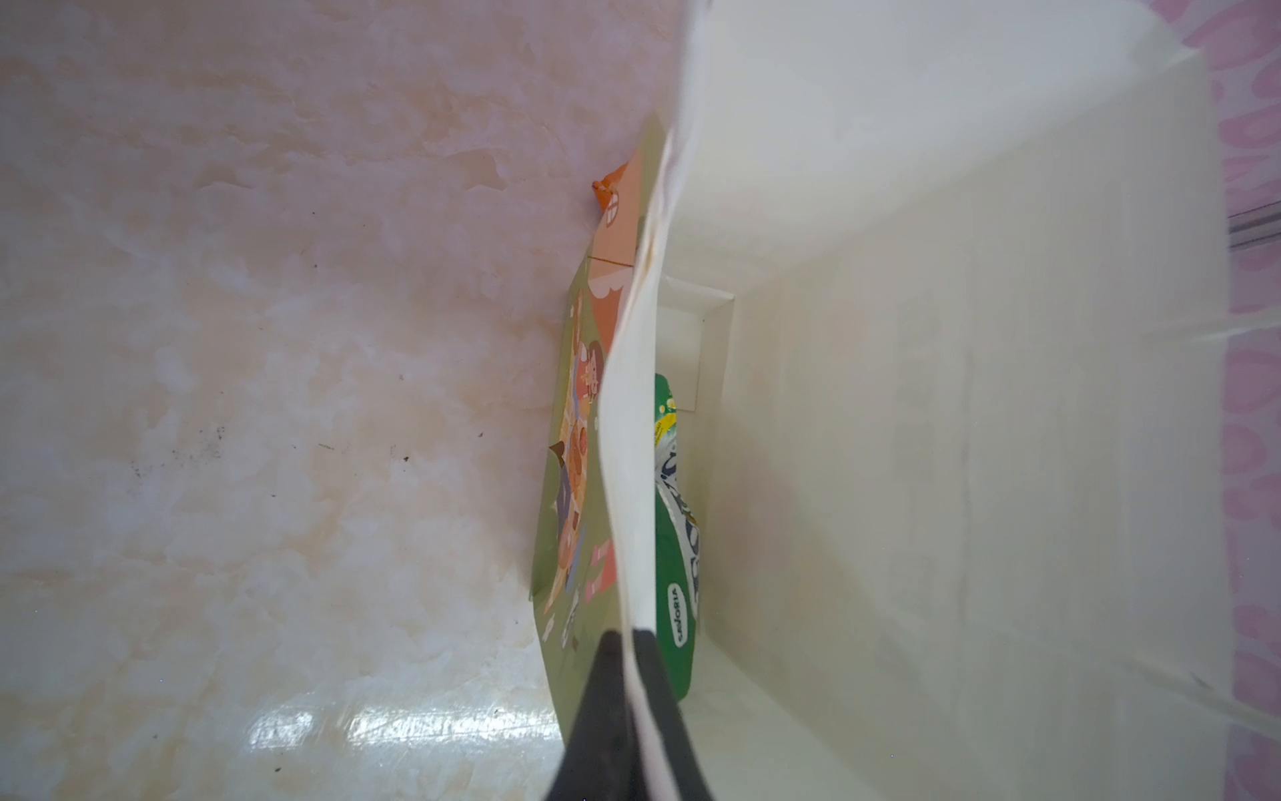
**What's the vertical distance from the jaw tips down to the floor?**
The drop is 21.7 centimetres.

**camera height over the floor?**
It's 31.1 centimetres up.

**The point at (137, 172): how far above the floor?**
It's 0.0 centimetres up.

